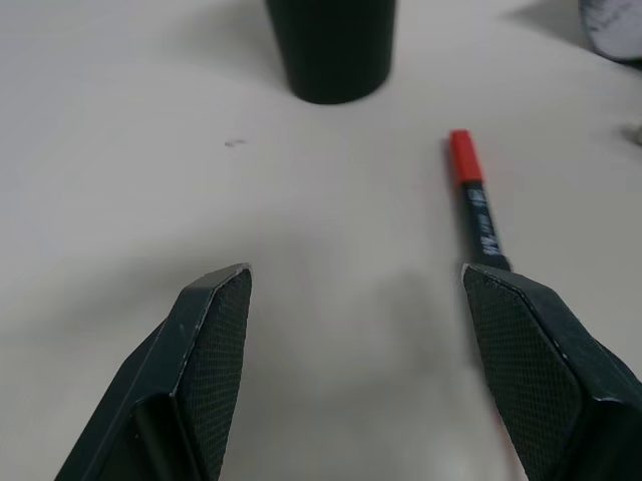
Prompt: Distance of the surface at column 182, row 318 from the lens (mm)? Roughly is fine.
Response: 69 mm

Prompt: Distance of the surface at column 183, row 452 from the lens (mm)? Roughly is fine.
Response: 62 mm

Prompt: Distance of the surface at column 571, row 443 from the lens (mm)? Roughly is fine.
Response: 61 mm

